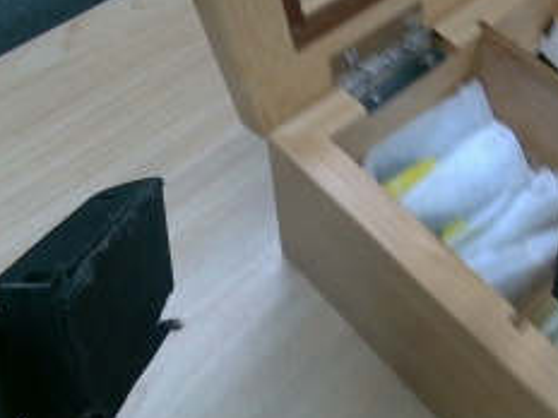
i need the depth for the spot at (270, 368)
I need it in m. approximately 0.186m
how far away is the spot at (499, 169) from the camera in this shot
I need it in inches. approximately 6.5in
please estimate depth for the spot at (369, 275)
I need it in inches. approximately 5.7in
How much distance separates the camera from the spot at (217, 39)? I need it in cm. approximately 13.3cm
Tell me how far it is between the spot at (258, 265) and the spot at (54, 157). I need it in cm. approximately 10.6cm
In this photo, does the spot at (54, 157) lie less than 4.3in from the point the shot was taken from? nope
